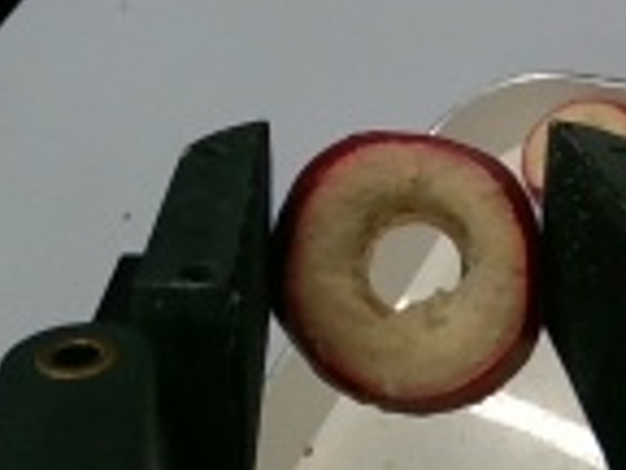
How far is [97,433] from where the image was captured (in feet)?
0.21

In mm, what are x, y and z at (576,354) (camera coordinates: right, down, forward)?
(25, 11, 90)

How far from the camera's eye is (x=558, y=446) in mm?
197

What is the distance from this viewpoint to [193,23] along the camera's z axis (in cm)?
38.7

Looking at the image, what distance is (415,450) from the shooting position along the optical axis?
0.22 meters

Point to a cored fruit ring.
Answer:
[410, 267]

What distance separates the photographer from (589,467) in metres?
0.19

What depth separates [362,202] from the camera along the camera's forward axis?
0.08 metres

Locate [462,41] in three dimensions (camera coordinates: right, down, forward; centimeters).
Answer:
(4.6, -6.0, 28.6)

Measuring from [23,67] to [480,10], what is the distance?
25.9 centimetres

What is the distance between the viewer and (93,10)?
0.45m

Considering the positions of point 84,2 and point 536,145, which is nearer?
point 536,145

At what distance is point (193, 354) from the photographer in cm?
7.3

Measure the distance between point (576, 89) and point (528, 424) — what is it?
8.1 centimetres

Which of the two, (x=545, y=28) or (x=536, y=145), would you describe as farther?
(x=545, y=28)

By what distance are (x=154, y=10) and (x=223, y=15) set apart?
0.05m

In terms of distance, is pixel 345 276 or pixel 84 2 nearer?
pixel 345 276

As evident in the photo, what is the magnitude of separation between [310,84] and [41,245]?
0.399 ft
